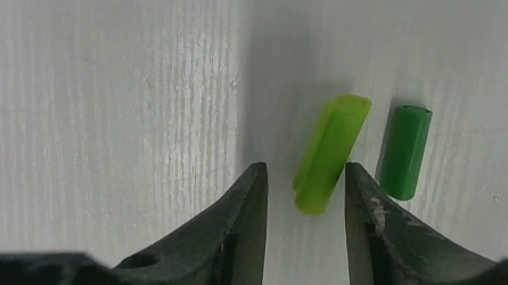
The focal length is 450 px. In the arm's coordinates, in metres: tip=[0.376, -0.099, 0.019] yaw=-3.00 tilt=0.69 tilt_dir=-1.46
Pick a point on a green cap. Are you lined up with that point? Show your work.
Green cap: pixel (342, 117)
Spot straight below the gripper: (305, 171)
Gap right in the picture ≈ 0.012 m
Gap up in the picture ≈ 0.020 m
Picture right, in the arm's axes = (cos(yaw), sin(yaw)) = (cos(-3.00), sin(-3.00)) = (-0.990, -0.141)
Picture up, in the arm's axes = (-sin(yaw), cos(yaw)) = (0.141, -0.990)
Move = gap right × picture right + gap up × picture up = 0.012 × (-0.990, -0.141) + 0.020 × (0.141, -0.990) = (-0.009, -0.021) m
Goal = tip + move = (0.376, -0.099) + (-0.009, -0.021) = (0.367, -0.120) m
Distance to move = √((-0.009)² + (-0.021)²) = 0.023 m
Lined up (within 0.02 m)? 0.023 ≥ 0.02, so no
